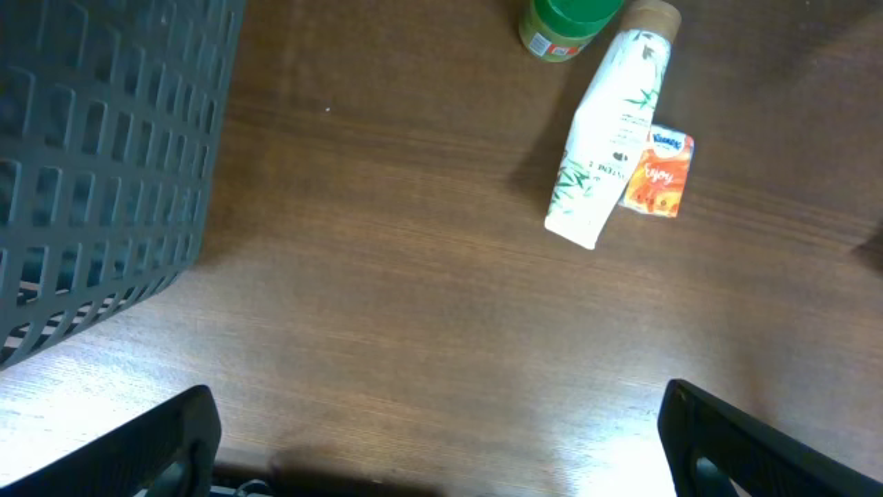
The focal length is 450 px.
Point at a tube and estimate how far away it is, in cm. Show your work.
Position in the image: (604, 145)
Endpoints: (578, 109), (647, 132)
Apparent span = √((647 - 578)² + (132 - 109)²) = 73 px
Actual span ≈ 6.3 cm
Depth = focal length · actual span / apparent span = 450 · 6.3 / 73 = 38.8 cm
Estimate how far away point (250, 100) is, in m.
0.407
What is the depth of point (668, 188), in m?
0.401
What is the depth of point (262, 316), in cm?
41.6
